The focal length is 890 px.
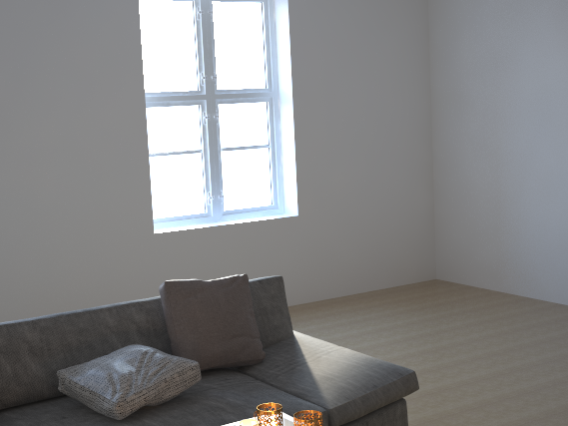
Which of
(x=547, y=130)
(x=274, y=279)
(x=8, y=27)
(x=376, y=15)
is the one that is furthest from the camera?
(x=376, y=15)

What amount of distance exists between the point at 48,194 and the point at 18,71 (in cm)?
81

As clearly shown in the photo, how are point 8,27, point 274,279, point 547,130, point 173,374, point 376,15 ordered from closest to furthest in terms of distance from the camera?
point 173,374 → point 274,279 → point 8,27 → point 547,130 → point 376,15

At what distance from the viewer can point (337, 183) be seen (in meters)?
6.96

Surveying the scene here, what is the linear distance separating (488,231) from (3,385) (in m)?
4.58

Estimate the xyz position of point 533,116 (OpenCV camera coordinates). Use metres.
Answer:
(1.82, -0.71, 6.51)

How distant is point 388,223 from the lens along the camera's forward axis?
23.8 ft

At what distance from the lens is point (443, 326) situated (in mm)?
5974

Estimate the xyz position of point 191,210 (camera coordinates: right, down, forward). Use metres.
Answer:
(-0.69, -0.02, 6.58)

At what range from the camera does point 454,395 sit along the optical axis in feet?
15.0

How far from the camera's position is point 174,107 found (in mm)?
6443

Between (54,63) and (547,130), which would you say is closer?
(54,63)

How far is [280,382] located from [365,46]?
161 inches

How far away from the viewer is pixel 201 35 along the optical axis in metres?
6.48

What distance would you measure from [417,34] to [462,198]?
1392mm

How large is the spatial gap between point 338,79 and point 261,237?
4.57 ft

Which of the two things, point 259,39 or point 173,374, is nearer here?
point 173,374

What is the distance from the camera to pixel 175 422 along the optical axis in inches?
121

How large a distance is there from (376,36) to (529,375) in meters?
3.25

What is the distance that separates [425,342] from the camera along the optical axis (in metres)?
5.60

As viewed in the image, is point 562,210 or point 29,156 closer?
point 29,156

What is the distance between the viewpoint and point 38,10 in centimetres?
562

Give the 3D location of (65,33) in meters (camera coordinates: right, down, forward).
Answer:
(-1.42, -1.17, 5.72)
